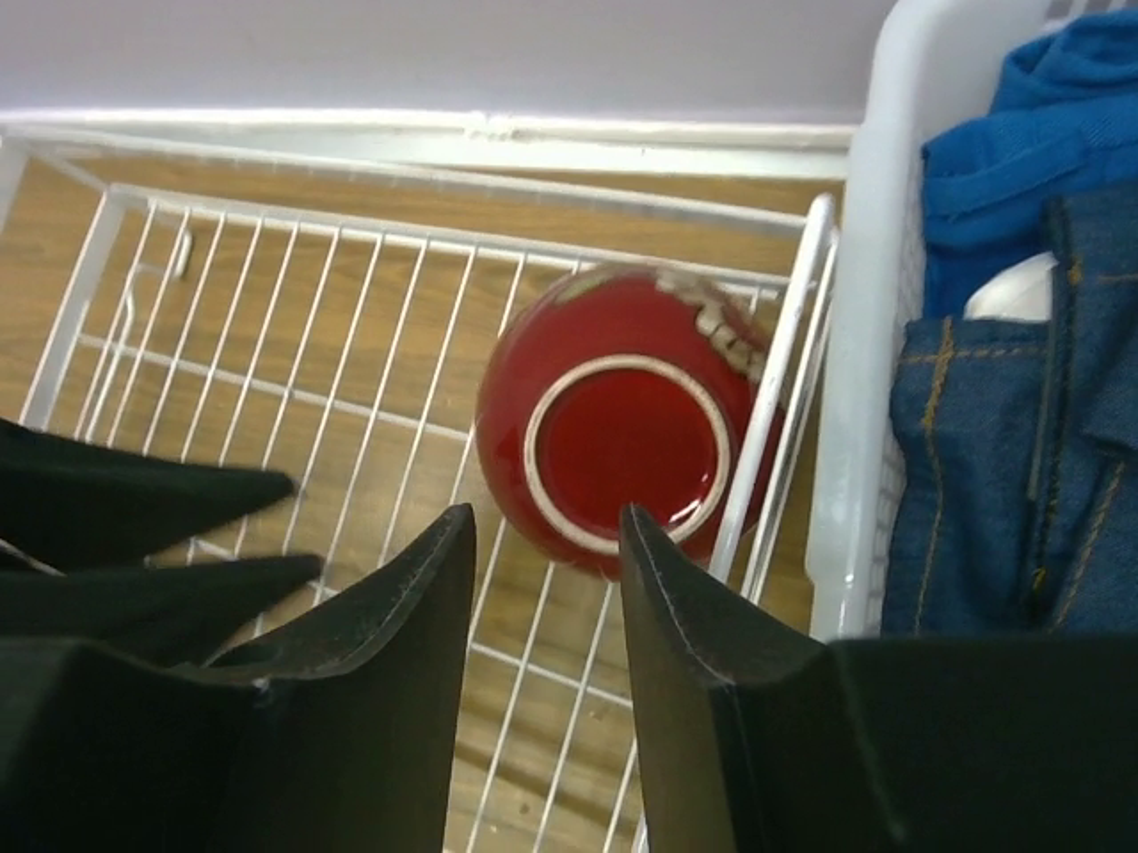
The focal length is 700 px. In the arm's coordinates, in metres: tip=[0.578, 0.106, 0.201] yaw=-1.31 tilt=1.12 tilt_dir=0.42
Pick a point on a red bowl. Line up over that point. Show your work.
Red bowl: at (614, 436)
Going straight down, the gripper lands at: (614, 539)
Gap right in the image ~ 0.002 m
Gap up in the image ~ 0.028 m
Image right, in the arm's axes = (cos(yaw), sin(yaw)) = (cos(-1.31), sin(-1.31)) = (0.258, -0.966)
Image up, in the arm's axes = (-sin(yaw), cos(yaw)) = (0.966, 0.258)
Move = gap right * image right + gap up * image up = 0.002 * (0.258, -0.966) + 0.028 * (0.966, 0.258) = (0.028, 0.005) m
Goal = tip + move = (0.578, 0.106) + (0.028, 0.005) = (0.606, 0.111) m
Distance to move = sqrt(0.028**2 + 0.005**2) = 0.028 m
Lined up to begin with (within 0.02 m)? 0.028 >= 0.02, so no
